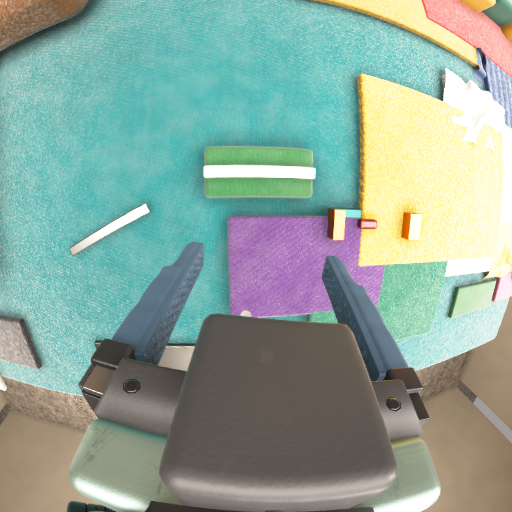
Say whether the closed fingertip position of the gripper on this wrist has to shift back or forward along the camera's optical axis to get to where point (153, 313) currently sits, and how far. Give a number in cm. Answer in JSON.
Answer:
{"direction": "back", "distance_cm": 7.5}

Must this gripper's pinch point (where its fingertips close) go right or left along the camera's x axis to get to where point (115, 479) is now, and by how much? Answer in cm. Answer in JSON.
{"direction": "left", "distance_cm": 3.2}

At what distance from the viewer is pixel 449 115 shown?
377mm

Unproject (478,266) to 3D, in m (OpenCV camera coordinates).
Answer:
(0.592, 0.028, 0.494)

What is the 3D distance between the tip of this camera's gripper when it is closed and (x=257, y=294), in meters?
0.268

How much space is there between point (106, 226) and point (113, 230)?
0.59 inches

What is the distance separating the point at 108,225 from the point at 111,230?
0.010 m

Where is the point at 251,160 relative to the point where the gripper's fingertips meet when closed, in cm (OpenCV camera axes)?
(-1.2, -14.6, 19.4)

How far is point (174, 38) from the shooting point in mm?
310

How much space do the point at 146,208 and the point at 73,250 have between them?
0.551 feet

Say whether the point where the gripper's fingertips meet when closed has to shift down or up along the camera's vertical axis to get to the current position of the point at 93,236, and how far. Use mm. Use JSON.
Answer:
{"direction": "up", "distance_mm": 37}

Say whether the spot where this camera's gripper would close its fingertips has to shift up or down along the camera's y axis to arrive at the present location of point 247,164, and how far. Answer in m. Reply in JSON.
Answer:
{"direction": "up", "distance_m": 0.140}

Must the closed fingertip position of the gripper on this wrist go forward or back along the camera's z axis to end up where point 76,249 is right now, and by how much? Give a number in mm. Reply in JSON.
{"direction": "forward", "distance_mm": 211}

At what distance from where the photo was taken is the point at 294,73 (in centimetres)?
35.4

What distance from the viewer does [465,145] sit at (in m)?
0.399

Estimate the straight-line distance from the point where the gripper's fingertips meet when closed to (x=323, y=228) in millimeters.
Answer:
270

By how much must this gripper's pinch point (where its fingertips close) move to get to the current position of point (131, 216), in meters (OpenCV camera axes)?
(-0.210, -0.068, 0.211)

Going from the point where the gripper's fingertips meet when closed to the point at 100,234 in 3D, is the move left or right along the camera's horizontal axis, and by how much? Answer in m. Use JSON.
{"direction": "left", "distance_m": 0.273}

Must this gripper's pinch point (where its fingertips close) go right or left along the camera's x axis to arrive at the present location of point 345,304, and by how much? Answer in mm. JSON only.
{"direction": "right", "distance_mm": 39}

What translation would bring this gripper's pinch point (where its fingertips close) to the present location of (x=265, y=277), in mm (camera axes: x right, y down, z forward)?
(10, 33, 254)
